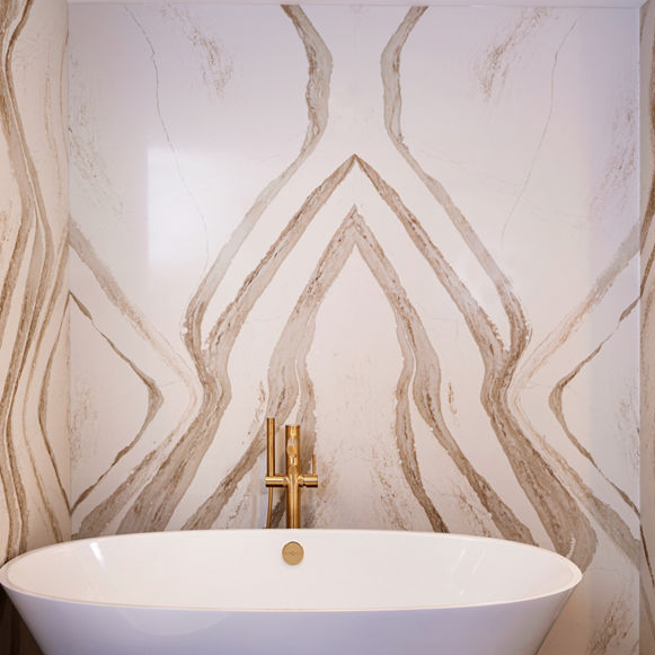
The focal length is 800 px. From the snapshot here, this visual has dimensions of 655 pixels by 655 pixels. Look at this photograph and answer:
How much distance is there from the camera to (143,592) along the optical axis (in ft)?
7.91

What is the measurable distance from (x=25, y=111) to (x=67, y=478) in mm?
1220

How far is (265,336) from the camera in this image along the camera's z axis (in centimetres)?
287

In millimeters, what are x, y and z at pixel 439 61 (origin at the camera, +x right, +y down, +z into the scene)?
(384, -922, 2963)

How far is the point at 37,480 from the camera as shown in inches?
96.5

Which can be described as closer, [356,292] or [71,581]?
[71,581]

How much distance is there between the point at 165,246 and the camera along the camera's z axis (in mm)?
2868

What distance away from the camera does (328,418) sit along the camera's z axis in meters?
2.85

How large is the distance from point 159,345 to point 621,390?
5.43 feet

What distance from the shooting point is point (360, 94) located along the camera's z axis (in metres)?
2.94

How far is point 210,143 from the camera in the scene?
114 inches

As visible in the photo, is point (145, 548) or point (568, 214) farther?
point (568, 214)

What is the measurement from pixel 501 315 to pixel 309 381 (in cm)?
72

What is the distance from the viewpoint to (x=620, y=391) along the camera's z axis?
2915mm

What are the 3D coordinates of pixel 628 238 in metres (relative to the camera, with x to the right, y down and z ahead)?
(1.05, -0.30, 2.95)

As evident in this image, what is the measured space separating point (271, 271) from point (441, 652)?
60.8 inches

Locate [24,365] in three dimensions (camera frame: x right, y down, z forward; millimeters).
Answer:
(-919, 116, 2372)

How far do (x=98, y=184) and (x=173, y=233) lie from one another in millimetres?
318

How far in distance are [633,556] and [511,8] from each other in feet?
6.49

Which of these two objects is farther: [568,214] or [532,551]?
[568,214]

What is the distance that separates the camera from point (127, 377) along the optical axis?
283cm
